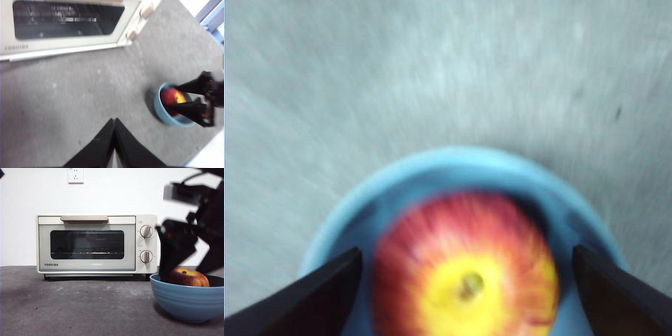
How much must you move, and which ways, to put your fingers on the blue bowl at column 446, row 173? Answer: left by 9 millimetres, up by 24 millimetres, forward by 24 millimetres
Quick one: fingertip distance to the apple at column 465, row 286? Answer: 14 millimetres
